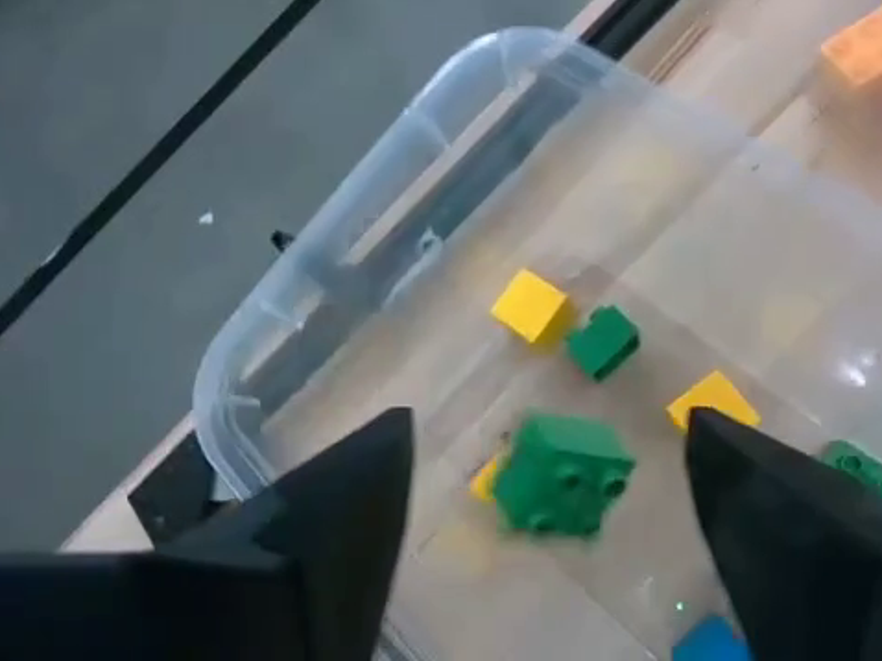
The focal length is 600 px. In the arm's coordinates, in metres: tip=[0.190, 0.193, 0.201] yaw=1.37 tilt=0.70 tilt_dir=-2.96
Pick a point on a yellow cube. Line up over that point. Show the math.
Yellow cube: at (530, 309)
Where the gripper would land: (646, 484)
Error right in the picture ≈ -0.048 m
Error up in the picture ≈ 0.087 m
Picture right, in the arm's axes = (cos(yaw), sin(yaw)) = (cos(1.37), sin(1.37)) = (0.199, 0.980)
Picture up, in the arm's axes = (-sin(yaw), cos(yaw)) = (-0.980, 0.199)
Move = error right × picture right + error up × picture up = -0.048 × (0.199, 0.980) + 0.087 × (-0.980, 0.199) = (-0.095, -0.030) m
New position = tip + move = (0.190, 0.193) + (-0.095, -0.030) = (0.095, 0.163) m
Length of the move = √((-0.095)² + (-0.030)²) = 0.100 m
Already lined up (within 0.02 m)? 0.100 ≥ 0.02, so no
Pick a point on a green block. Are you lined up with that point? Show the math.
Green block: at (600, 344)
Where the gripper would land: (646, 484)
Error right in the picture ≈ -0.016 m
Error up in the picture ≈ 0.068 m
Picture right, in the arm's axes = (cos(yaw), sin(yaw)) = (cos(1.37), sin(1.37)) = (0.199, 0.980)
Picture up, in the arm's axes = (-sin(yaw), cos(yaw)) = (-0.980, 0.199)
Move = error right × picture right + error up × picture up = -0.016 × (0.199, 0.980) + 0.068 × (-0.980, 0.199) = (-0.070, -0.002) m
New position = tip + move = (0.190, 0.193) + (-0.070, -0.002) = (0.120, 0.191) m
Length of the move = √((-0.070)² + (-0.002)²) = 0.070 m
Lined up (within 0.02 m)? 0.070 ≥ 0.02, so no
